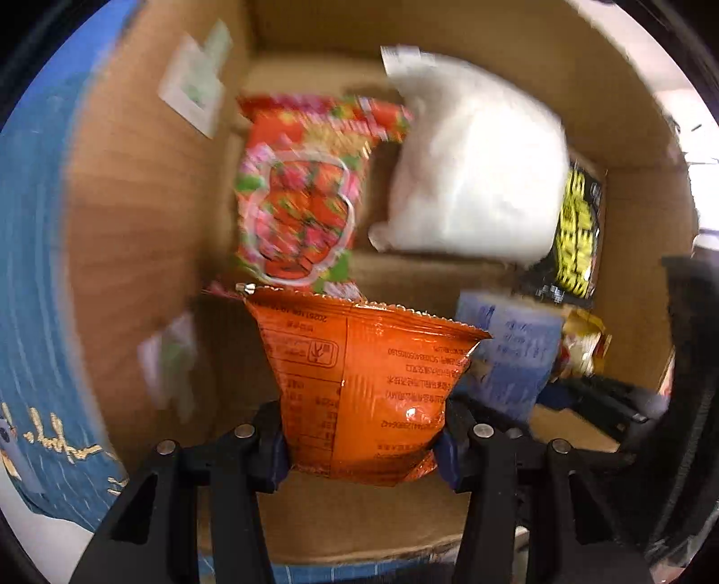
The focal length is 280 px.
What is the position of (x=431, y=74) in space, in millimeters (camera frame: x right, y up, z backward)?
(34, 113, -99)

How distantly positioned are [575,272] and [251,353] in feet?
0.750

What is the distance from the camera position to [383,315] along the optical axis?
7.6 centimetres

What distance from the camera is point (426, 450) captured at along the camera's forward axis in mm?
82

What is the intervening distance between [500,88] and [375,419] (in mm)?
164

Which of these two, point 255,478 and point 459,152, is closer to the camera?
point 255,478

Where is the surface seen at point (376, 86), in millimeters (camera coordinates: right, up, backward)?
(8, 127, -126)

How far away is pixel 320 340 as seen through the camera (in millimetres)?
76

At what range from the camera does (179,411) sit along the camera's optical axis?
0.100 meters

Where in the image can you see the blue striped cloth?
[41, 288]

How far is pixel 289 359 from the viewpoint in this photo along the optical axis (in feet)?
0.248

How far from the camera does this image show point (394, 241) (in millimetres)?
130

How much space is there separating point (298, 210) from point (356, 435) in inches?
3.74

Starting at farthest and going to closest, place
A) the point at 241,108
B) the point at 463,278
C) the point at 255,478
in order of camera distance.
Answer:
the point at 463,278, the point at 241,108, the point at 255,478

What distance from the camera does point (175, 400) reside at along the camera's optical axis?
9.7 centimetres

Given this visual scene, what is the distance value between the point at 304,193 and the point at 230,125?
2.42 inches

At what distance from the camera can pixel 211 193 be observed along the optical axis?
113 mm

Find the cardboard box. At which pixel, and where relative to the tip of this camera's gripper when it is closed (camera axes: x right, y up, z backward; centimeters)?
(135, 216), offset (-7.0, 6.1, 7.0)

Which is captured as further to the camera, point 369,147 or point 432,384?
point 369,147

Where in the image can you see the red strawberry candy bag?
(301, 198)
